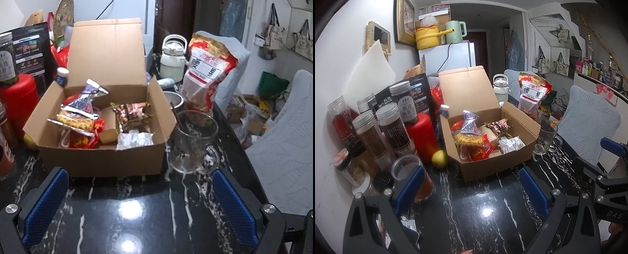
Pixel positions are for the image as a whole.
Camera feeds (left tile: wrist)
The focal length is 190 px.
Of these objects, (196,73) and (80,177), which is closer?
(80,177)

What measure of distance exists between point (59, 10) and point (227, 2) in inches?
81.76

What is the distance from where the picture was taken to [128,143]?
37.5 cm

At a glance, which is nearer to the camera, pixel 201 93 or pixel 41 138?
pixel 41 138

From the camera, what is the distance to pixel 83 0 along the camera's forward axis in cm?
87.9

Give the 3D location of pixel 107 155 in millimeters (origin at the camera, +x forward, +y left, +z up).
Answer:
(313, 83, -51)

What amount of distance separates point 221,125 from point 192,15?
3.743 metres

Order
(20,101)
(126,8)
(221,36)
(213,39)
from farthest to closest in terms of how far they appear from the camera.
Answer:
(221,36) > (126,8) > (213,39) > (20,101)

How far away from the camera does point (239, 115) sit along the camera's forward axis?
1.740m

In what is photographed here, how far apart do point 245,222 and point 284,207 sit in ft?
2.109

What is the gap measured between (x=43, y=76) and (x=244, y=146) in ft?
5.219

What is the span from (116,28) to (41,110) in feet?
1.182

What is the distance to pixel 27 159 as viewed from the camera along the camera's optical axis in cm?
35.7

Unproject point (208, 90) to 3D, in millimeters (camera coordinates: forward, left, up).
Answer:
(461, -133, 91)

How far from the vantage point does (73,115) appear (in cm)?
38.5

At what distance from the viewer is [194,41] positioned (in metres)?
0.484

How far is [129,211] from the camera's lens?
30.5 cm

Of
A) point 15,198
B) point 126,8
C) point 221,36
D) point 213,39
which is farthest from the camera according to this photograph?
point 221,36

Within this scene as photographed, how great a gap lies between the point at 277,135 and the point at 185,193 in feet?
1.699

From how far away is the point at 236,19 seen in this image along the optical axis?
177.8 cm

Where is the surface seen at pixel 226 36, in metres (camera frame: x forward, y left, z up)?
(1.933, -0.851, 1.058)

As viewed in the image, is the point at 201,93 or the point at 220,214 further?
the point at 201,93

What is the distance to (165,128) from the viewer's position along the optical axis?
0.349 m
